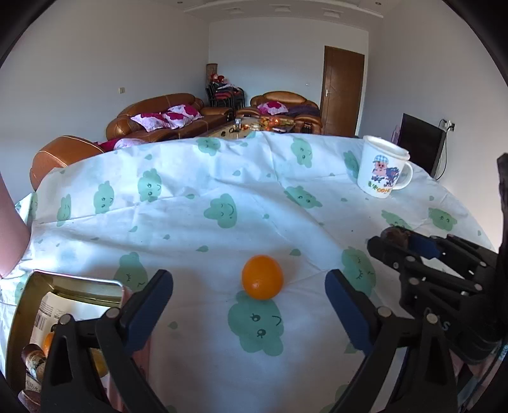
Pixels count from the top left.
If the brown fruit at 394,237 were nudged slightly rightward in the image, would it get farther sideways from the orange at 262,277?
Yes.
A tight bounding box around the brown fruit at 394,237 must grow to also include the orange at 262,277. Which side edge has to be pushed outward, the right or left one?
Left.
